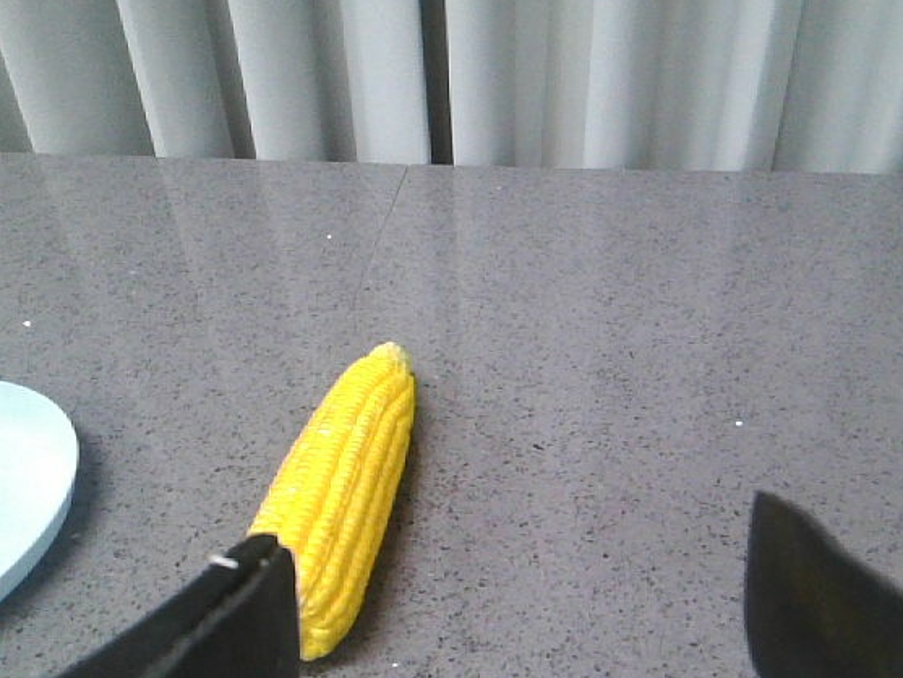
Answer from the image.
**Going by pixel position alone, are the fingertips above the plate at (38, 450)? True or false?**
false

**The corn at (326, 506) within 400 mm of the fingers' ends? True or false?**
true

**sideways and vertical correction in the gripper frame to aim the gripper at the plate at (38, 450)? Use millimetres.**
left by 228 mm / down by 100 mm

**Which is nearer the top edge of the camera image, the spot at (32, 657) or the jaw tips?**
the jaw tips

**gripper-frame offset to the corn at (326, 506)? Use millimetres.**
left by 74 mm / down by 87 mm / forward by 168 mm

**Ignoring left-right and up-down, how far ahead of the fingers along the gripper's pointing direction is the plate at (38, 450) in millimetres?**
242 mm

